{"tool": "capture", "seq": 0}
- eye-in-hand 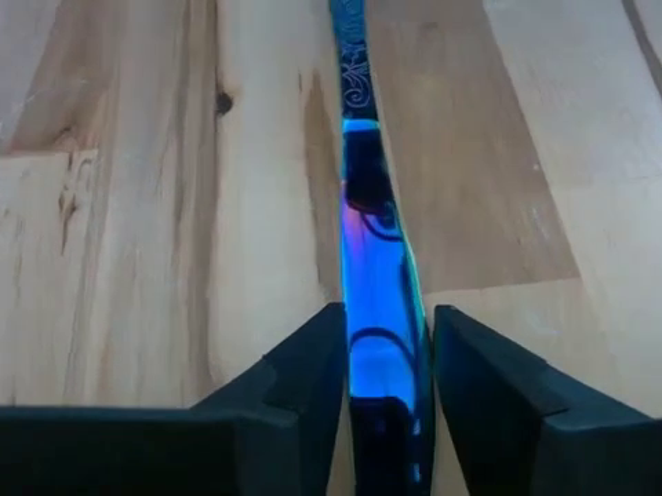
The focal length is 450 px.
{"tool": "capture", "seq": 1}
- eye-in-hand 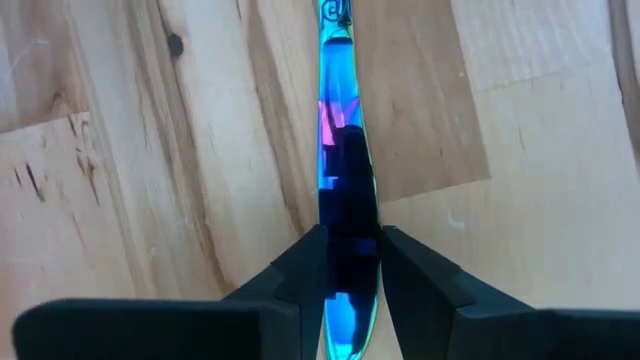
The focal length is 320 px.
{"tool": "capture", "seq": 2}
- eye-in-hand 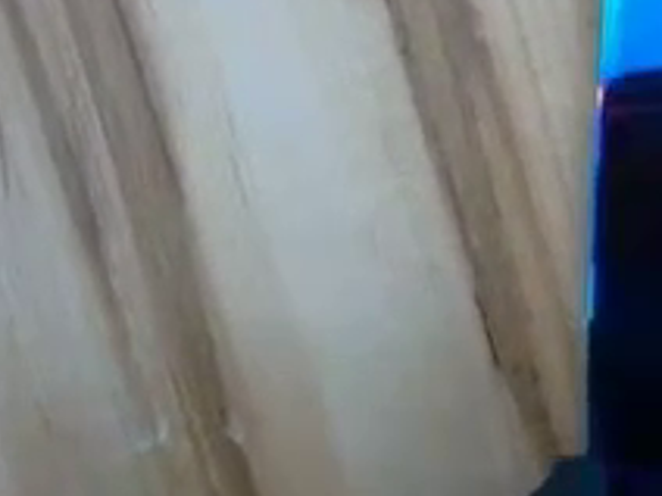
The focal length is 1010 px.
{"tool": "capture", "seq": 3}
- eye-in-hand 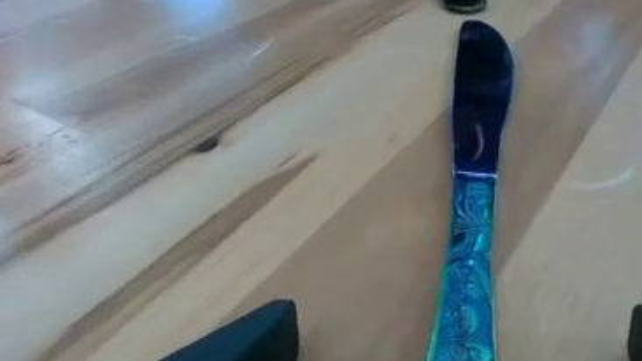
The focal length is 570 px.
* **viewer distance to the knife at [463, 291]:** 11 cm
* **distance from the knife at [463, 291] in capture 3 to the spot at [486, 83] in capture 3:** 8 cm
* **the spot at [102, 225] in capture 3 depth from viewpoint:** 15 cm
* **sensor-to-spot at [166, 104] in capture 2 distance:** 11 cm
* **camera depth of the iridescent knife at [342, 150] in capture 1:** 10 cm
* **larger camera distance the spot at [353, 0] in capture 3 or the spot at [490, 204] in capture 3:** The spot at [353, 0] in capture 3
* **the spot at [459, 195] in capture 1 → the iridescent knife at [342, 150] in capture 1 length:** 4 cm
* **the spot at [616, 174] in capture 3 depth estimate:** 14 cm
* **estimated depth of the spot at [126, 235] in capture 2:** 11 cm
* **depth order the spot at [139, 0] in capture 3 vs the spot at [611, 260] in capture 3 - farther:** The spot at [139, 0] in capture 3
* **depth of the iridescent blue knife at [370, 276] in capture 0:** 11 cm
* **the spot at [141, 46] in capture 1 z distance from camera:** 11 cm
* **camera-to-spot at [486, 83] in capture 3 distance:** 17 cm
